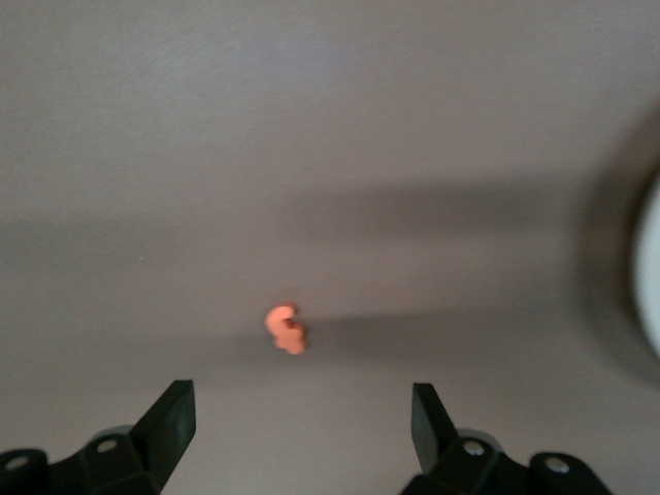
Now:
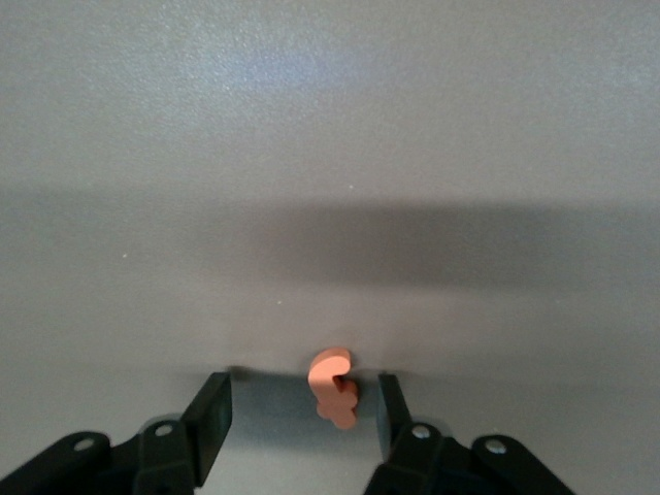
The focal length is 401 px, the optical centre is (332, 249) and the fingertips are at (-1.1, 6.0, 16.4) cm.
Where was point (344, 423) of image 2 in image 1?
[295, 349]
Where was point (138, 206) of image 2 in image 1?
[129, 216]
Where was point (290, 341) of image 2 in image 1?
[249, 302]
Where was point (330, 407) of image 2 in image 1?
[283, 340]
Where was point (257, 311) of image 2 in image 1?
[224, 285]
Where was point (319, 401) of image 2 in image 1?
[274, 337]
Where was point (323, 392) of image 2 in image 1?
[277, 330]
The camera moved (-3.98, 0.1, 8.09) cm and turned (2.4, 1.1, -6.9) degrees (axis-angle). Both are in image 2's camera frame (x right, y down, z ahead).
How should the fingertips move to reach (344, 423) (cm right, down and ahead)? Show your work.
Match in image 1: (295, 349)
Lens distortion: small
Without the rotation = (295, 349) rotated by (-2.4, -1.1, 6.9) degrees = (274, 362)
Parallax in x = 274 - 344 = -70 px
Pixels from centre = 274 - 332 = -58 px
Depth = (focal length * move right - pixels from centre * move ahead) / parallax = (401 * (-3.98) - (-58) * 8.09) / (-70) = (-1595.98 - (-469.22)) / (-70) = -1126.76 / (-70) = 16.1 cm
Right of the camera = (x - centre x) * depth / focal length = (344 - 332) * 16.1 / 401 = 0.5 cm
Down from the camera = (y - centre y) * depth / focal length = (423 - 249) * 16.1 / 401 = 7.0 cm
Offset = (right, down, depth) - fingertips = (0.5, 7.0, 16.1) - (-1.1, 6.0, 16.4) = (1.6, 1.0, -0.3) cm
Would closing now pinch that exact spot? maybe
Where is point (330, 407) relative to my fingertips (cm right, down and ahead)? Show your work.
Match in image 1: (283, 340)
Lens distortion: small
Without the rotation = (283, 340) rotated by (-2.4, -1.1, 6.9) degrees = (263, 351)
Parallax in x = 263 - 330 = -67 px
Pixels from centre = 263 - 332 = -69 px
Depth = (focal length * move right - pixels from centre * move ahead) / parallax = (401 * (-3.98) - (-69) * 8.09) / (-67) = (-1595.98 - (-558.21)) / (-67) = -1037.77 / (-67) = 15.5 cm
Right of the camera = (x - centre x) * depth / focal length = (330 - 332) * 15.5 / 401 = -0.1 cm
Down from the camera = (y - centre y) * depth / focal length = (407 - 249) * 15.5 / 401 = 6.1 cm
Offset = (right, down, depth) - fingertips = (-0.1, 6.1, 15.5) - (-1.1, 6.0, 16.4) = (1.0, 0.1, -0.9) cm
Would closing now pinch that exact spot? yes
